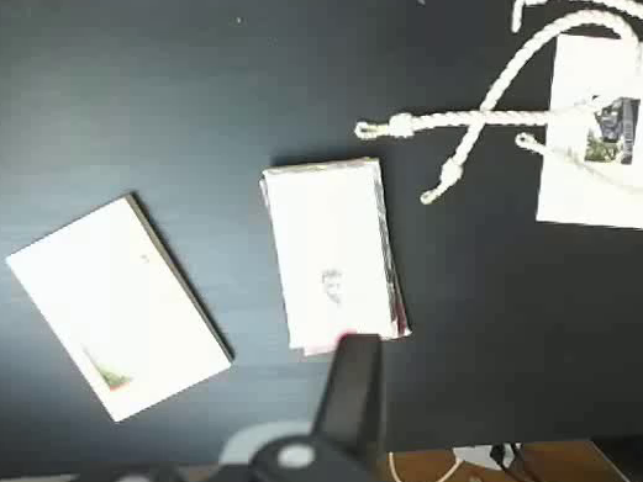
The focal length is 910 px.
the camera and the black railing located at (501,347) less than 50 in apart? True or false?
can't see any black railing
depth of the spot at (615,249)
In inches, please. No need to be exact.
roughly 35 in
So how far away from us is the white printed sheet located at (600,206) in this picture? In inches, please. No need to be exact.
roughly 34 in
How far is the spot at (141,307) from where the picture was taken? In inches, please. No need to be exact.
roughly 37 in
